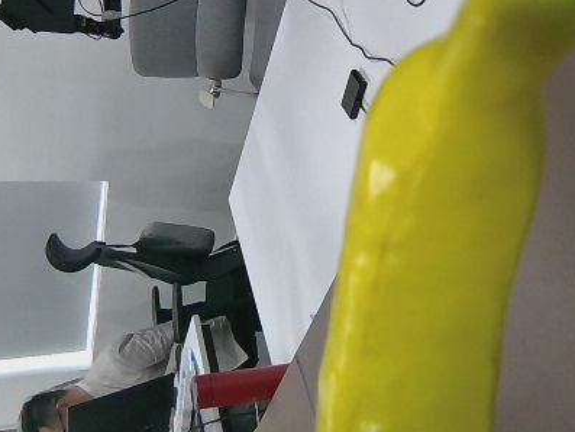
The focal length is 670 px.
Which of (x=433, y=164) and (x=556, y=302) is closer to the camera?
(x=433, y=164)

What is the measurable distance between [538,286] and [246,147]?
3.874 feet

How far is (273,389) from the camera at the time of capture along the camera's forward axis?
52.22 inches

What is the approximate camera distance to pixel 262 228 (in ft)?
5.243

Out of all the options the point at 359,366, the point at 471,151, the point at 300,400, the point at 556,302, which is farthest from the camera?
the point at 300,400

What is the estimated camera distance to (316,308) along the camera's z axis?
132.2cm

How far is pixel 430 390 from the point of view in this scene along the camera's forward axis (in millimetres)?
136

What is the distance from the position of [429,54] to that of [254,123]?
1528 mm

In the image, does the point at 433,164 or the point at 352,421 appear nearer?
the point at 433,164

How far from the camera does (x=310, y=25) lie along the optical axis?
1.291 meters

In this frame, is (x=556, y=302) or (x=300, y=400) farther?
(x=300, y=400)

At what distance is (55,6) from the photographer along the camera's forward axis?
1.199 metres

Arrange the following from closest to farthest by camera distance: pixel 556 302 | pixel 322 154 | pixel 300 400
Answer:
pixel 556 302 < pixel 300 400 < pixel 322 154

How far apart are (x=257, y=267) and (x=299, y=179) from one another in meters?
0.357

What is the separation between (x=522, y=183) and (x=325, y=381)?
0.062m

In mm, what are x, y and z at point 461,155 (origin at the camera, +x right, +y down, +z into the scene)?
(31, -11, 117)

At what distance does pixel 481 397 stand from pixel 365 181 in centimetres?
5.4

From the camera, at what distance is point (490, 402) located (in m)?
0.144

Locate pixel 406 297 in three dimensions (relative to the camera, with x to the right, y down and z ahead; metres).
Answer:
(0.023, 0.016, 0.130)

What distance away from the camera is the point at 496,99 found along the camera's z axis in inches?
4.52

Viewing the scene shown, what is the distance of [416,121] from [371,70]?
991mm

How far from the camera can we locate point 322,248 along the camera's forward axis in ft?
4.203

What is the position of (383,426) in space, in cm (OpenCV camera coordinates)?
(2.0, 4.3, 14.0)
